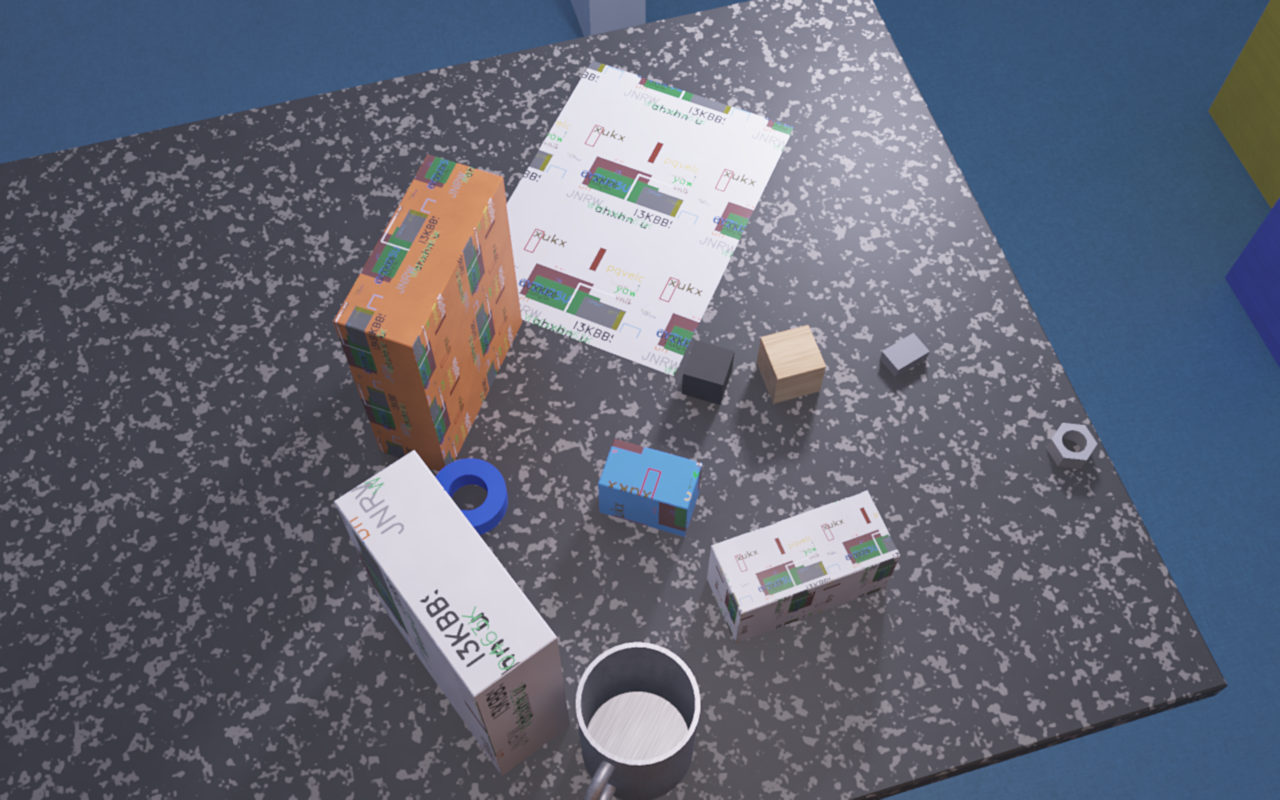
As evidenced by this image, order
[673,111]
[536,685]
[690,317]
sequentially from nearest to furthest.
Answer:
[536,685]
[690,317]
[673,111]

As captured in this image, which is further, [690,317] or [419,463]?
[690,317]

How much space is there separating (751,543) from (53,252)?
2.248 feet

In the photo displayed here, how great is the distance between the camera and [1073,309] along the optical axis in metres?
2.26

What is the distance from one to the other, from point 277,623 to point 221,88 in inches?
67.00

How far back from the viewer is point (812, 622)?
1.04 metres

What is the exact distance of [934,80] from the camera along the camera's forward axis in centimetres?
250.5

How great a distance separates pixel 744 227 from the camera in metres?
1.22

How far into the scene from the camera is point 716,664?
1.03m

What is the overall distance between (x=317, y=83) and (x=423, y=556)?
183.8 cm

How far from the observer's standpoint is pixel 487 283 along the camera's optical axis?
1.04m

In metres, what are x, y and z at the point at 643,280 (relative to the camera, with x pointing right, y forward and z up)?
(0.003, 1.195, 0.106)

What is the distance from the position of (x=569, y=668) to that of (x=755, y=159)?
517 millimetres

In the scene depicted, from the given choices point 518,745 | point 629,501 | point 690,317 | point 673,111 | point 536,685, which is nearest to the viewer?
point 536,685

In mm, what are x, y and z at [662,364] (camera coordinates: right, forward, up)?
(19, 1153, 30)

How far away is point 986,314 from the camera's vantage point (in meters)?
1.18

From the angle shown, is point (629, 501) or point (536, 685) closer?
point (536, 685)

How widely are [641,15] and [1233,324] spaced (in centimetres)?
116.7

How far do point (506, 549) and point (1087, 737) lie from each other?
118.0 cm

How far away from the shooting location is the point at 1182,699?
1.02 m

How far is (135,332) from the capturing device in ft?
3.83

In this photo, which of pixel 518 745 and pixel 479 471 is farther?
pixel 479 471

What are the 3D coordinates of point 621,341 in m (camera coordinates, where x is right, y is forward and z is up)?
(-0.016, 1.164, 0.051)
